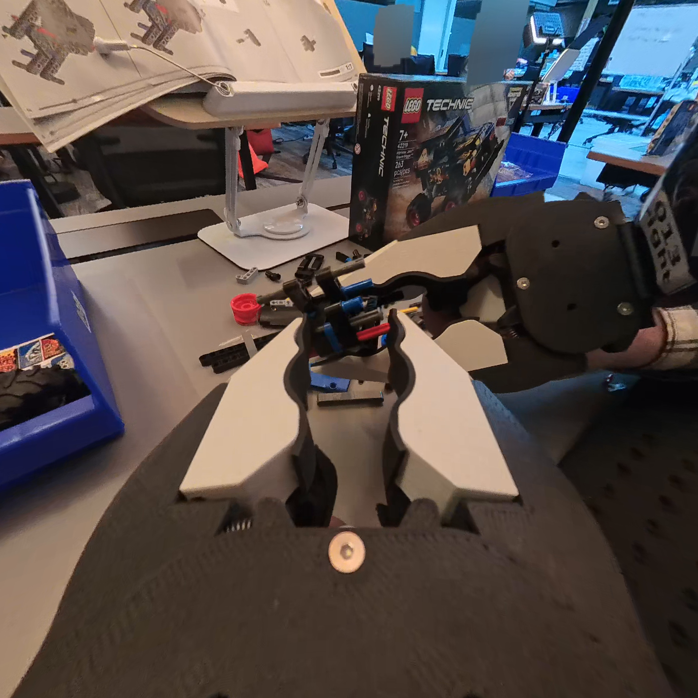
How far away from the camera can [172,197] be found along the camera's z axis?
1.239 m

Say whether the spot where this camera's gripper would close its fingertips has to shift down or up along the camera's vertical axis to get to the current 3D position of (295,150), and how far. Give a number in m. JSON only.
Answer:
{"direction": "up", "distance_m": 2.584}

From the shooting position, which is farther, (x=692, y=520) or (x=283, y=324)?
(x=283, y=324)

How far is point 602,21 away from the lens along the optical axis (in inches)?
93.44

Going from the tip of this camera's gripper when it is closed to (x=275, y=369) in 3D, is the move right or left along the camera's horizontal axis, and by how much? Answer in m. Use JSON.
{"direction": "left", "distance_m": 0.024}

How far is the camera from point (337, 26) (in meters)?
0.367

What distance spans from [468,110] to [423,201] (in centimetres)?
11.4

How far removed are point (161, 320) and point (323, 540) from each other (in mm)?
326

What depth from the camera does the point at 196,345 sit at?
28.2 cm

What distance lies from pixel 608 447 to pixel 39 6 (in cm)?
53.4

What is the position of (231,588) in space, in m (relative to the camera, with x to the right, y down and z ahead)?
(-0.018, 0.037, 0.045)

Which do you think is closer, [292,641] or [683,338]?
[292,641]

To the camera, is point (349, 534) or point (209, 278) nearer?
point (349, 534)

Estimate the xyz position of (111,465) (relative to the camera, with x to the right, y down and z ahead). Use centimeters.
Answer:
(-16.0, 7.9, 19.7)

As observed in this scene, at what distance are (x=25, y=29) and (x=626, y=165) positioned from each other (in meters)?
1.876

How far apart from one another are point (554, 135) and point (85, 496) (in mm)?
5129

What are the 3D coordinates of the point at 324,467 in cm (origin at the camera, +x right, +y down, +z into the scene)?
(-1.6, 8.0, 19.8)

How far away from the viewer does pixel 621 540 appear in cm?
16.3

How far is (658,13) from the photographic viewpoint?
3.356 meters

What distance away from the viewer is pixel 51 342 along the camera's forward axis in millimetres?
271

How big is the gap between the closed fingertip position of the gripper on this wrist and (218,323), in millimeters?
207

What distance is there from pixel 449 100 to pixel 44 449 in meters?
0.490

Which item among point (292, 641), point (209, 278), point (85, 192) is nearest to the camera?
point (292, 641)

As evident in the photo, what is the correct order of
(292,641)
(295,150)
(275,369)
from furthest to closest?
(295,150), (275,369), (292,641)

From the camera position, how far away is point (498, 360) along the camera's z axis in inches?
5.55

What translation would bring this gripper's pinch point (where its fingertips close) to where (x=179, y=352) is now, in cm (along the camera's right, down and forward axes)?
(-16.0, 1.9, 12.3)

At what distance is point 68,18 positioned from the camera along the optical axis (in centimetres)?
22.9
